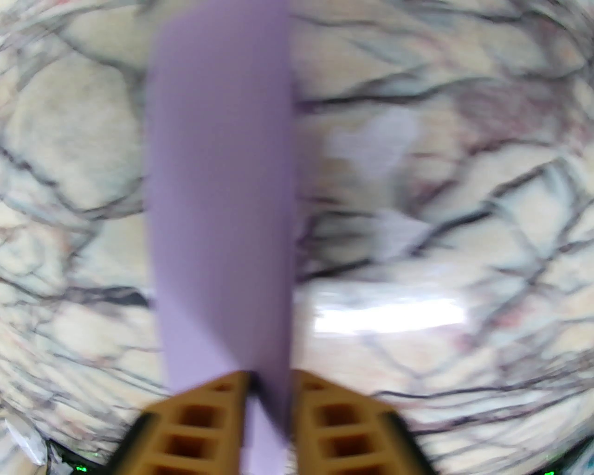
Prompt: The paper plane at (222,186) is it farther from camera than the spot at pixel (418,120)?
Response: yes

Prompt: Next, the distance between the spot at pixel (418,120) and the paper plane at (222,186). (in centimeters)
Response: approximately 8.0 cm

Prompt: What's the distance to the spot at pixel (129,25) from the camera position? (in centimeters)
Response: approximately 11.2 cm

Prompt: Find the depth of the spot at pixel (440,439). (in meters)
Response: approximately 0.136 m

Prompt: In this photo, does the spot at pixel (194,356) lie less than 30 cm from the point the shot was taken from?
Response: yes

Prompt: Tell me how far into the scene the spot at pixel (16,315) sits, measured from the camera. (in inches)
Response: approximately 7.7 in

